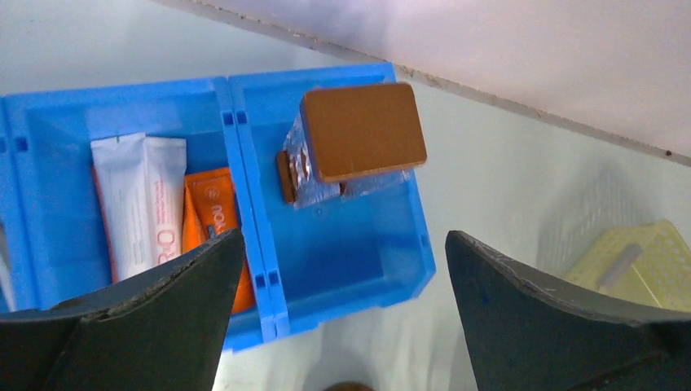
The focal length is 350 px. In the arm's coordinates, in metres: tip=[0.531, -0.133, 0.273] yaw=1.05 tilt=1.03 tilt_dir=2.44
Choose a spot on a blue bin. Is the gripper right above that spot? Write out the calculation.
Blue bin: at (339, 254)
Spot straight below the gripper: (282, 243)
Offset right in the picture ≈ 0.068 m
Offset up in the picture ≈ -0.014 m
Picture right, in the arm's axes = (cos(yaw), sin(yaw)) = (cos(1.05), sin(1.05)) = (0.498, 0.867)
Picture up, in the arm's axes = (-sin(yaw), cos(yaw)) = (-0.867, 0.498)
Move = offset right × picture right + offset up × picture up = 0.068 × (0.498, 0.867) + (-0.014) × (-0.867, 0.498) = (0.046, 0.052) m
Goal = tip + move = (0.531, -0.133) + (0.046, 0.052) = (0.577, -0.081) m
Length of the move = √(0.046² + 0.052²) = 0.069 m
Lined up (within 0.02 m)? 0.069 ≥ 0.02, so no
